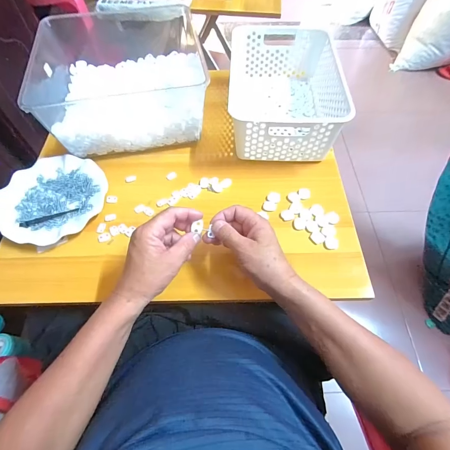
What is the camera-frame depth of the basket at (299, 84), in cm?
58.3
